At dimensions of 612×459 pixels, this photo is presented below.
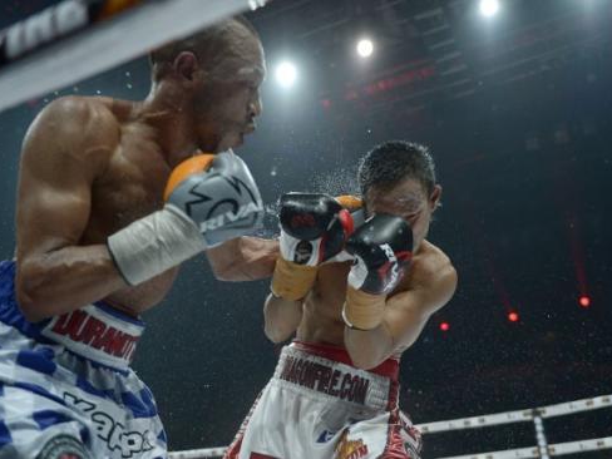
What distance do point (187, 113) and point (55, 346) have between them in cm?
64

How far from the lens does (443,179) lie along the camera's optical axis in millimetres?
9494

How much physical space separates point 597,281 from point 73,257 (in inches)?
361

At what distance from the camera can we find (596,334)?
8.93m

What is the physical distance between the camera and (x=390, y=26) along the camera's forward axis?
7019 millimetres

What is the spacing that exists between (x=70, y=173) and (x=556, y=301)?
29.3 ft

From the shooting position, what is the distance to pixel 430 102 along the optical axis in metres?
8.36

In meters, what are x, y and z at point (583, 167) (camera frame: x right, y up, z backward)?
(3.66, 0.82, -9.26)

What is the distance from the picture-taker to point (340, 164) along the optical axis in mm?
8646

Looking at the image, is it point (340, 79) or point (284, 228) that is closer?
point (284, 228)

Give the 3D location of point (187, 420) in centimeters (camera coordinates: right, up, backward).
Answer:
(-159, -257, -924)

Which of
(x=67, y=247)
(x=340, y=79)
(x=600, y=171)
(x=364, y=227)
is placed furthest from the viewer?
(x=600, y=171)

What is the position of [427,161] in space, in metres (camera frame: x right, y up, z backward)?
(0.42, 0.24, -2.42)

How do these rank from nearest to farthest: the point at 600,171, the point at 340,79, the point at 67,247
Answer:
the point at 67,247 → the point at 340,79 → the point at 600,171

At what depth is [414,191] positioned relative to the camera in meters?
2.35

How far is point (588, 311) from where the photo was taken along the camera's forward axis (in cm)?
917

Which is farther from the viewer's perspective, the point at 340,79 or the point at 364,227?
the point at 340,79

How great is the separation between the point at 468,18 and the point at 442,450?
205 inches

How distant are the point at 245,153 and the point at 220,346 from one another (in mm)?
2742

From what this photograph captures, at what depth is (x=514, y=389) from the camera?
8873 mm

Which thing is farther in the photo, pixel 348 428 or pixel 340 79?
pixel 340 79

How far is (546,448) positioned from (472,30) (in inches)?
189

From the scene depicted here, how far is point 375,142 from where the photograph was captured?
339 inches
